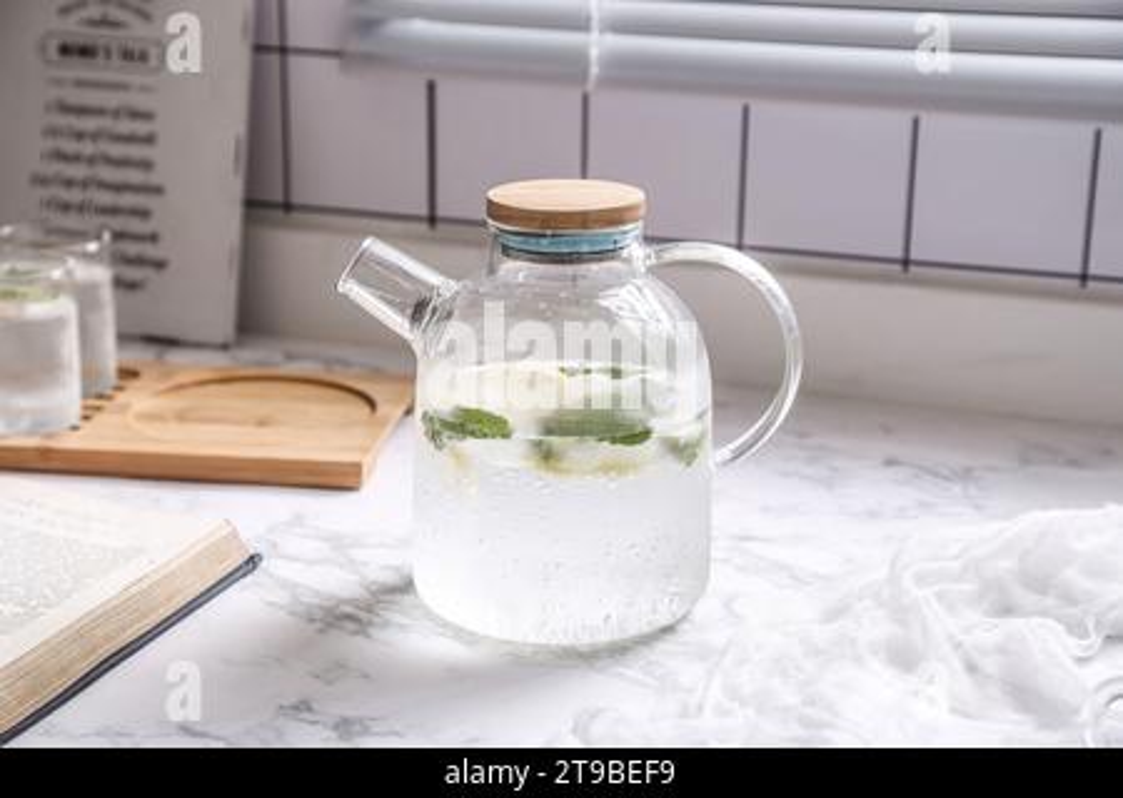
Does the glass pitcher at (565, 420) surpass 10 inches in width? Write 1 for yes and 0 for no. 0
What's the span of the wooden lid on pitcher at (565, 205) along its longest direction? 2.7 inches
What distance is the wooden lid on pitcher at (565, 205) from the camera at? 47.2 inches
